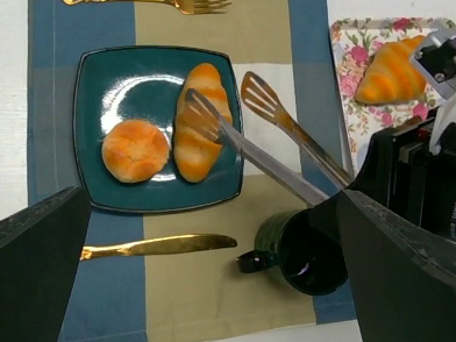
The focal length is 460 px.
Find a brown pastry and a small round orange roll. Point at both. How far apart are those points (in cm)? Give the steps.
Brown pastry: pixel (196, 155), depth ~ 48.9 cm
Small round orange roll: pixel (134, 149), depth ~ 46.2 cm
Difference in the image plane ~ 6.1 cm
Depth difference = 48.9 - 46.2 = 2.7 cm
Distance = sqrt(difference in the image plane**2 + depth difference**2) = sqrt(6.1**2 + 2.7**2) = 6.7 cm
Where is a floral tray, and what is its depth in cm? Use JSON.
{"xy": [356, 38], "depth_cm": 61.5}
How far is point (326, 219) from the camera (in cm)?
36.2
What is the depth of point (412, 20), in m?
0.645
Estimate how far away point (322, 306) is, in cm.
53.7
